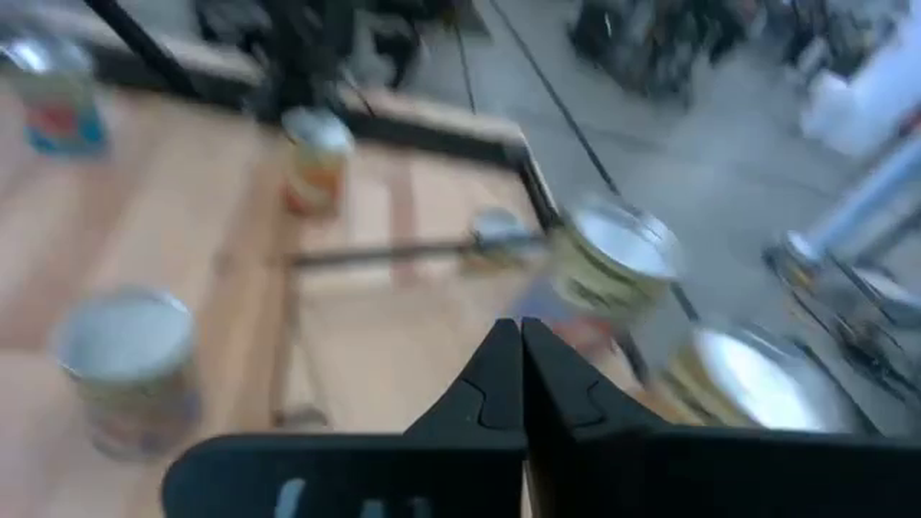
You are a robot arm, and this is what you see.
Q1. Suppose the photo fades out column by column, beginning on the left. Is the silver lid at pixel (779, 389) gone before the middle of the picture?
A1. no

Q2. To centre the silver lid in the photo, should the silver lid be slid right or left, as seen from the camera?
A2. left

